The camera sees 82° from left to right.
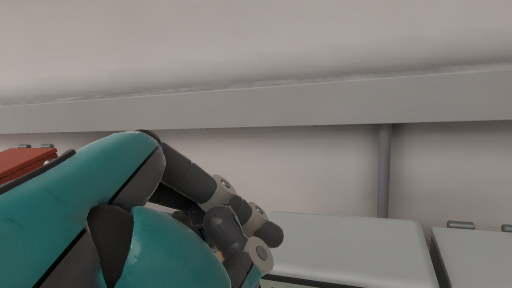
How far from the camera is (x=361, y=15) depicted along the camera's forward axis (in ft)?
1.244

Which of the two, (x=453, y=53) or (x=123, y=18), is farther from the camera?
(x=123, y=18)

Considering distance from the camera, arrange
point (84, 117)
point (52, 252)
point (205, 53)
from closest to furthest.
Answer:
point (52, 252) → point (205, 53) → point (84, 117)

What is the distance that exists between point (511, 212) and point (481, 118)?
0.180 meters

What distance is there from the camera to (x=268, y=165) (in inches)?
20.10

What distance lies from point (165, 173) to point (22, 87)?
0.708 m

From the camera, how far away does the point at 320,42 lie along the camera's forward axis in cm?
40.7

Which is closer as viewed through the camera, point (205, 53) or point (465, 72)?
point (465, 72)

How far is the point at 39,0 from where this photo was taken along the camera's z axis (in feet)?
1.690

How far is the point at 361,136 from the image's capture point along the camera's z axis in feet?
1.449

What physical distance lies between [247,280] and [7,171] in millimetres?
528

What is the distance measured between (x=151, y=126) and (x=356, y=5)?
360 millimetres

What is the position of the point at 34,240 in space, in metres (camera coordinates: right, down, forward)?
(-0.032, 0.014, 0.043)

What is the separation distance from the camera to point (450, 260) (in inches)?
11.03

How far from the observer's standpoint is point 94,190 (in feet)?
0.184

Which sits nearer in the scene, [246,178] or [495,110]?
[495,110]

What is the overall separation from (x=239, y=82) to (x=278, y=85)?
86mm

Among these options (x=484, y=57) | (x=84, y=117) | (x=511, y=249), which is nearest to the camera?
(x=511, y=249)

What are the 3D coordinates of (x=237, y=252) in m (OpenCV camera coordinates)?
(-0.005, 0.031, 0.083)

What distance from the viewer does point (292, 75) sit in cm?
43.6

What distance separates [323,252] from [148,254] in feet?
0.902

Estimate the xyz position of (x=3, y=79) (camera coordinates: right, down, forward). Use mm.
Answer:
(-533, -136, 620)

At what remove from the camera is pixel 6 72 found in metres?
0.609
